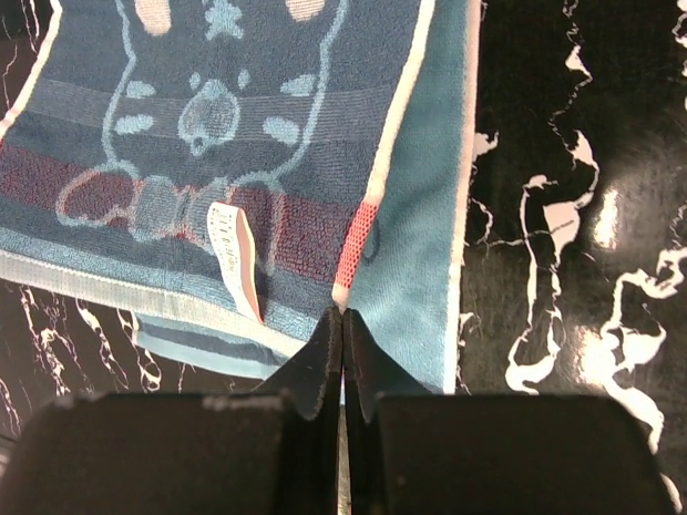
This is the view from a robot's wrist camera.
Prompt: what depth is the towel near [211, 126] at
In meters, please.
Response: 0.221 m

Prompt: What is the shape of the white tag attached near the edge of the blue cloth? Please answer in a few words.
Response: A long, narrow strip

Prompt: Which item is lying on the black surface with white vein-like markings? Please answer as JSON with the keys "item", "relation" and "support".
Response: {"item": "blue towel", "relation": "on", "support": "black surface with white veins"}

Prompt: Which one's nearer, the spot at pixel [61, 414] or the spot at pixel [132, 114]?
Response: the spot at pixel [61, 414]

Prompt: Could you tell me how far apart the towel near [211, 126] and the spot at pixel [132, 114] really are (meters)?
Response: 0.057 m

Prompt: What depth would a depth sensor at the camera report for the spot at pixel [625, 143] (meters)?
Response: 0.164 m

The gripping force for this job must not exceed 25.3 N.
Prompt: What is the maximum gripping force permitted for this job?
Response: The maximum permitted gripping force is 25.3 N.

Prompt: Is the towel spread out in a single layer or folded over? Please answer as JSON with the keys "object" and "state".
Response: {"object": "towel", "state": "folded over"}

